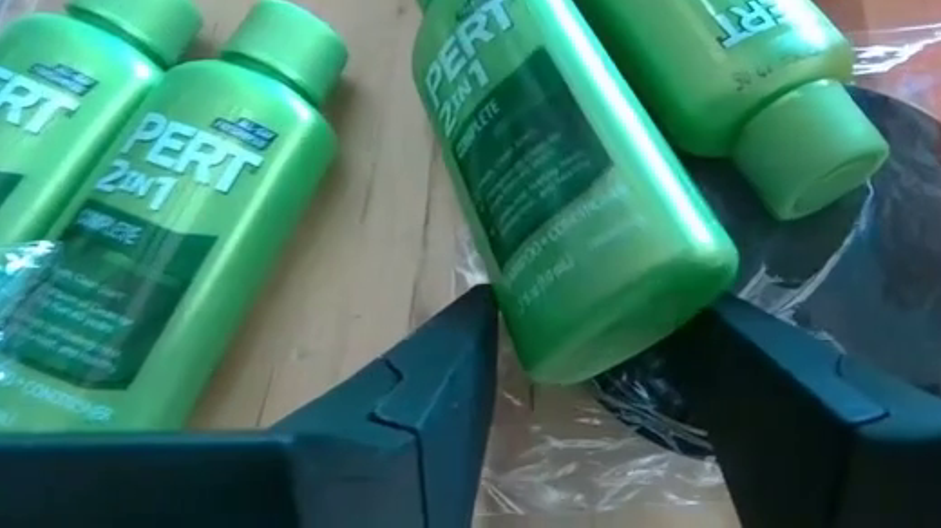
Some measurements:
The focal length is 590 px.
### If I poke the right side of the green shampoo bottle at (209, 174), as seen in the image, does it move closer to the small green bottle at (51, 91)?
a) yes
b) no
a) yes

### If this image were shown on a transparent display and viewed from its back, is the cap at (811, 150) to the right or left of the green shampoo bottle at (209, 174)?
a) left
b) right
a) left

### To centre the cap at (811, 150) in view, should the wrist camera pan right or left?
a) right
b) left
a) right

